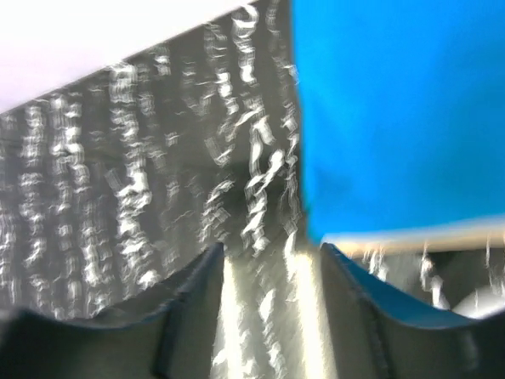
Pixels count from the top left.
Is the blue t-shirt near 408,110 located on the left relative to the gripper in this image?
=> no
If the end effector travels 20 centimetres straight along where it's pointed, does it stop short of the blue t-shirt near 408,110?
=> no
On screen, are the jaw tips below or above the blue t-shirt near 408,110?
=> below
